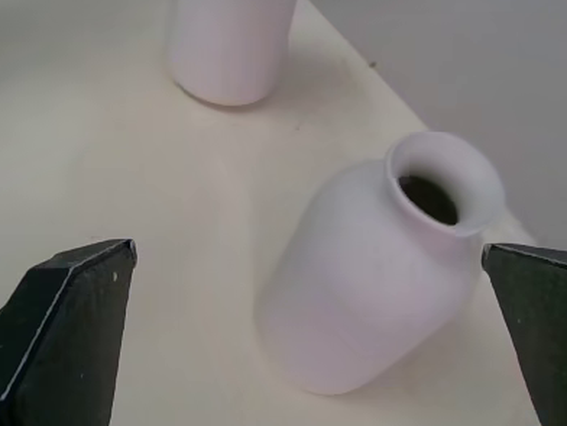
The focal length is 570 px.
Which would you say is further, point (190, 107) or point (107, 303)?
point (190, 107)

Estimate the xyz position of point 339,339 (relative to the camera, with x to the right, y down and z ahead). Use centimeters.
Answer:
(2.5, 5.7, 26.0)

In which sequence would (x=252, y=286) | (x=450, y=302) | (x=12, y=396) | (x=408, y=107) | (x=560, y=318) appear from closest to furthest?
(x=12, y=396), (x=560, y=318), (x=450, y=302), (x=252, y=286), (x=408, y=107)

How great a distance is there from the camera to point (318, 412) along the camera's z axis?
29.9cm

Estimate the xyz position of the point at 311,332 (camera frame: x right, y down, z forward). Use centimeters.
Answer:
(1.3, 5.5, 26.8)

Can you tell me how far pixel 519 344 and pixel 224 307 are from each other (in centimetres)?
23.0

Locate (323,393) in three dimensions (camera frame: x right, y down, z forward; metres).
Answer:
(0.021, 0.094, 0.302)

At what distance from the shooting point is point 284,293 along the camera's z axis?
275 millimetres

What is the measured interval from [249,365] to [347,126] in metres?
0.197

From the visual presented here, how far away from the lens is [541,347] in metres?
0.089

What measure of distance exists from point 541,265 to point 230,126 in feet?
1.025

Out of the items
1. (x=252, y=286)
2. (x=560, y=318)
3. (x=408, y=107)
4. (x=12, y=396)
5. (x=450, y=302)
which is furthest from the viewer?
(x=408, y=107)

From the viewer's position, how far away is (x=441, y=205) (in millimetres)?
234

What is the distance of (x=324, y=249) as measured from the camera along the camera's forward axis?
23.8cm

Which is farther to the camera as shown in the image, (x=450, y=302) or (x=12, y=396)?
(x=450, y=302)

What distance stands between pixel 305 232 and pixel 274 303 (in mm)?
52

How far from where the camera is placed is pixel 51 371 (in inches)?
2.59

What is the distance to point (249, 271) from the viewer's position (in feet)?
1.081

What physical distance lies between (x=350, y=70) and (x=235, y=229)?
0.612 ft

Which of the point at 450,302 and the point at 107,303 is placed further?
the point at 450,302

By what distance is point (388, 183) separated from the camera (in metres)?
0.212

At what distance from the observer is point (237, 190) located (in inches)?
14.13

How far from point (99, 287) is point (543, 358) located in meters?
0.068
